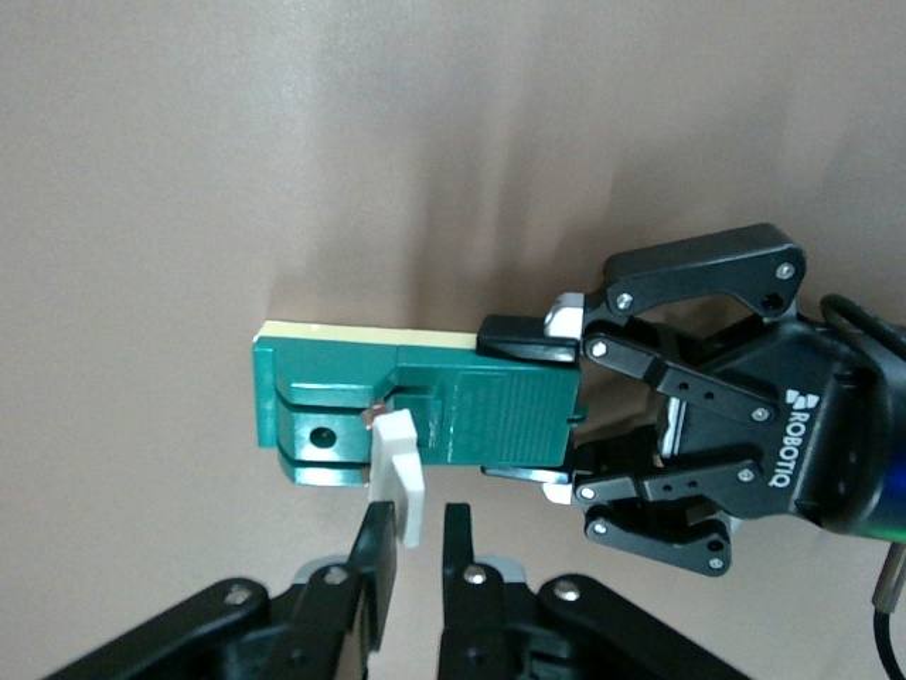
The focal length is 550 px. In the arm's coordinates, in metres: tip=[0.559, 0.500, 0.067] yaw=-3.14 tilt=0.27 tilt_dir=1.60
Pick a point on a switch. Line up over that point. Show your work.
Switch: at (397, 468)
Where the gripper would land: (425, 456)
Gap right in the picture ~ -0.006 m
Gap up in the picture ~ 0.027 m (as if seen from straight overhead; perspective puts the point's pixel below the landing spot)
Picture right, in the arm's axes = (cos(yaw), sin(yaw)) = (cos(-3.14), sin(-3.14)) = (-1.000, -0.002)
Picture up, in the arm's axes = (-sin(yaw), cos(yaw)) = (0.002, -1.000)
Move = gap right * picture right + gap up * picture up = -0.006 * (-1.000, -0.002) + 0.027 * (0.002, -1.000) = (0.006, -0.027) m
Goal = tip + move = (0.559, 0.500) + (0.006, -0.027) = (0.565, 0.473) m
Length of the move = sqrt(0.006**2 + (-0.027)**2) = 0.028 m
Lined up before moving (within 0.02 m)? 0.028 >= 0.02, so no
